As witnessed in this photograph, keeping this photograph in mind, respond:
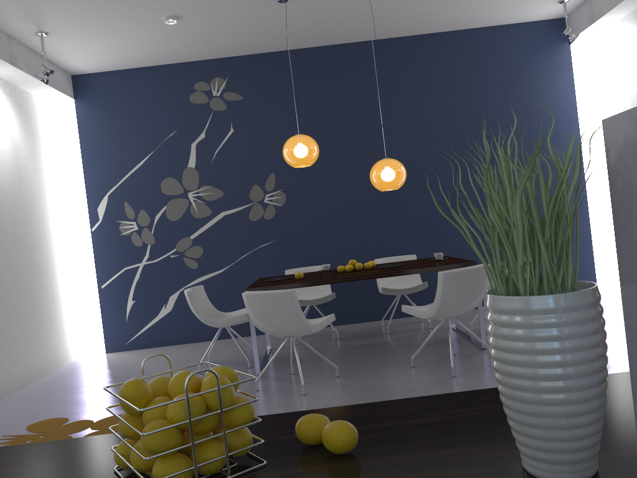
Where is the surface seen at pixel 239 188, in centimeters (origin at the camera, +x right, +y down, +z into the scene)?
(-99, -63, 691)

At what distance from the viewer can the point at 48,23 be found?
209 inches

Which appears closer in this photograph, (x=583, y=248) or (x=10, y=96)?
(x=10, y=96)

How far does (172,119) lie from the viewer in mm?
6889

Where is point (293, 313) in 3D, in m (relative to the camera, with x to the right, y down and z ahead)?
(-0.19, 0.56, 4.15)

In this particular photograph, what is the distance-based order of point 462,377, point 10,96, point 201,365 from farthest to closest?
point 10,96
point 201,365
point 462,377

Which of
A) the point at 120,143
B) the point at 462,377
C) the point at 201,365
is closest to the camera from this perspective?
the point at 462,377

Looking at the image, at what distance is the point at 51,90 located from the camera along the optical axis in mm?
6416

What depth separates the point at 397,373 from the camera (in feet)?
14.5

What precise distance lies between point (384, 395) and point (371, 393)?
4.4 inches

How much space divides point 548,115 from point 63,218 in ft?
20.3

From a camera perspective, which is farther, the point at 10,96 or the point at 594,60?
the point at 594,60

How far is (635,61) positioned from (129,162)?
6018mm

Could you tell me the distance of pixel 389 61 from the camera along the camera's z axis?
6895mm

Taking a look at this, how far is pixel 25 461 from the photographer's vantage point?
3.33 feet

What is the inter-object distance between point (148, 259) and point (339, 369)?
3265mm

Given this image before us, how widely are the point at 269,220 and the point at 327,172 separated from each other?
0.95 meters

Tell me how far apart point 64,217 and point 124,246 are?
83cm

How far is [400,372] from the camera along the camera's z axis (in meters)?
4.46

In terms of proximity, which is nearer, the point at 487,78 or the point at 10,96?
the point at 10,96

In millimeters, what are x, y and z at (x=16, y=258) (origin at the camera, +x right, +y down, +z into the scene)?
(-3114, 202, 5688)

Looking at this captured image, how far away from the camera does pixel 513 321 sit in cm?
70

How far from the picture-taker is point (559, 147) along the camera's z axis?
6922mm
